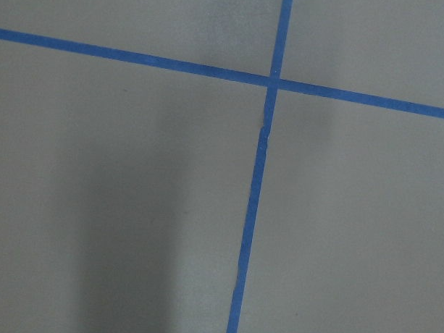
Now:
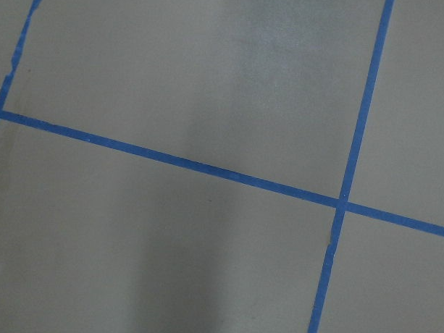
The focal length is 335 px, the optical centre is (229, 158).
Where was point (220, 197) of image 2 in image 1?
[137, 86]
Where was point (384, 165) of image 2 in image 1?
[316, 35]
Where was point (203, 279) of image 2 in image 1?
[127, 176]
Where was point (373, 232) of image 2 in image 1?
[308, 109]
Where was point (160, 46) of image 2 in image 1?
out of view
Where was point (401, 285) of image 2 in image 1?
[340, 162]
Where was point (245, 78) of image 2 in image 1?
out of view
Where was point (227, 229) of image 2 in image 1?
[149, 120]
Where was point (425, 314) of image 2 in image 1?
[366, 189]
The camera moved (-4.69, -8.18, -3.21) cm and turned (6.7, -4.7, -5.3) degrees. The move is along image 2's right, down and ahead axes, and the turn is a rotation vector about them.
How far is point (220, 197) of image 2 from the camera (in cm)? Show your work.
Match in image 1: (137, 86)
Lens distortion: small
Without the rotation = (137, 86) rotated by (-6.7, 4.7, 5.3) degrees = (172, 120)
Shift in y = 120 - 197 = -77 px
Pixels from centre = 120 - 158 = -38 px
Depth = (focal length · move down - pixels from centre · move ahead) / shift = (335 · (-8.18) - (-38) · (-3.21)) / (-77) = (-2740.3 - 121.98) / (-77) = -2862.28 / (-77) = 37.2 cm
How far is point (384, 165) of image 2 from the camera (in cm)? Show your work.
Match in image 1: (316, 35)
Lens distortion: small
Without the rotation = (316, 35) rotated by (-6.7, 4.7, 5.3) degrees = (352, 85)
Shift in y = 85 - 165 = -80 px
Pixels from centre = 85 - 158 = -73 px
Depth = (focal length · move down - pixels from centre · move ahead) / shift = (335 · (-8.18) - (-73) · (-3.21)) / (-80) = (-2740.3 - 234.33) / (-80) = -2974.63 / (-80) = 37.2 cm
